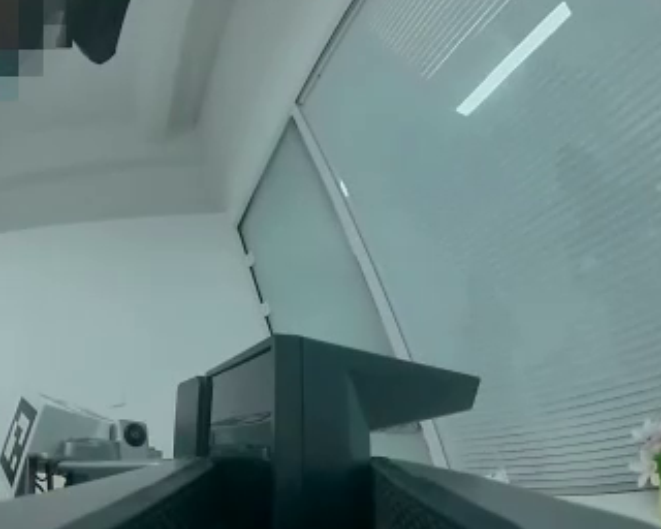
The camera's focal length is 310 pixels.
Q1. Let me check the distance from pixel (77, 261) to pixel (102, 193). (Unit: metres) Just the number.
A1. 0.6

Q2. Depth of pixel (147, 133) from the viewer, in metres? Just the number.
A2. 2.1

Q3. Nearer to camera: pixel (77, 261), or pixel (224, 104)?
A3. pixel (77, 261)

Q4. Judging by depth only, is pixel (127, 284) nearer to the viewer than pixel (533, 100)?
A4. no

